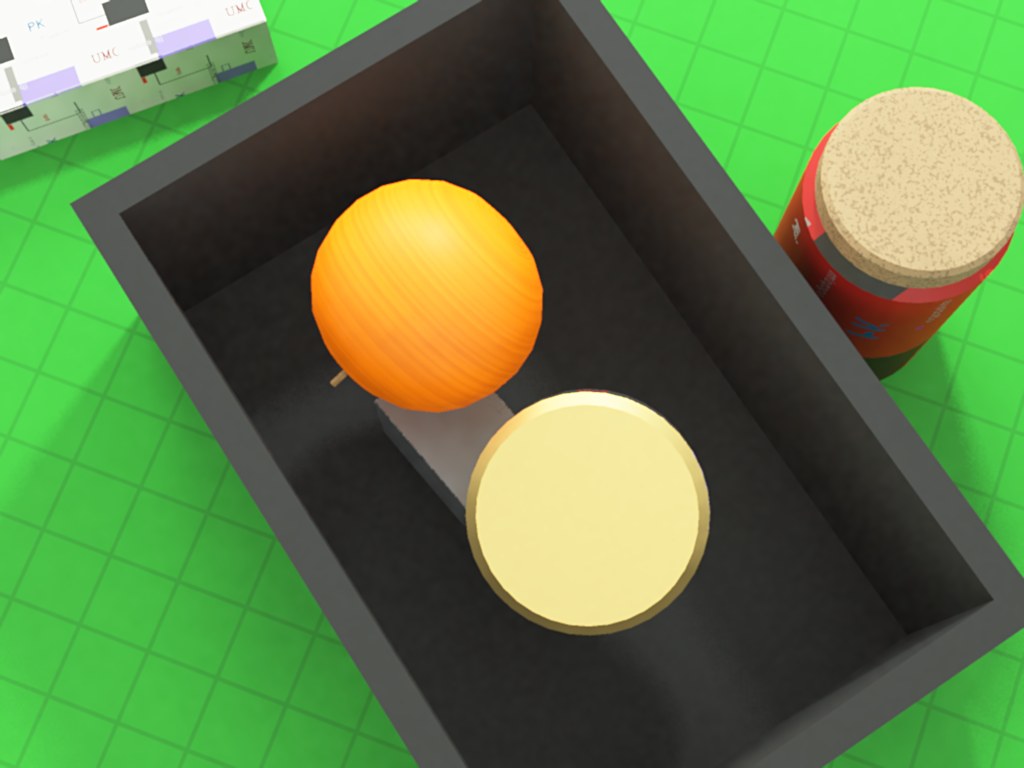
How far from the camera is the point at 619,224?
0.678 metres

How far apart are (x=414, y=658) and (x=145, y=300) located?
184 millimetres

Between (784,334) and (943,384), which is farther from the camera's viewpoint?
(943,384)

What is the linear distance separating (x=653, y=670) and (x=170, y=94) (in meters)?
0.321

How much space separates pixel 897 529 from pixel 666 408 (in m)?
0.123

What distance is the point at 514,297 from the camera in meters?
0.549

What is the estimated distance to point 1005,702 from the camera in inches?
25.04

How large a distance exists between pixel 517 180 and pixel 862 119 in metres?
0.184

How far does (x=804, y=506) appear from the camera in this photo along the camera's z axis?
25.69 inches

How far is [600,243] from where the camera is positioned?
0.681 metres

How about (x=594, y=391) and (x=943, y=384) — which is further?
(x=943, y=384)

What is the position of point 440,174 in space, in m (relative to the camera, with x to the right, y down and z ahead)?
(-0.031, -0.090, 0.688)

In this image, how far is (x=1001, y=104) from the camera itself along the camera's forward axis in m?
0.701

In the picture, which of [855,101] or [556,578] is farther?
[855,101]

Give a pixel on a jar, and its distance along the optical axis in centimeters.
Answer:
(903, 217), 53.7 centimeters

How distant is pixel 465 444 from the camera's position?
604 mm

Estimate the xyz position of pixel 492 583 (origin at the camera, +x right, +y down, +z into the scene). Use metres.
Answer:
(-0.007, 0.070, 0.558)

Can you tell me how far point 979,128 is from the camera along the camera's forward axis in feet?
1.788
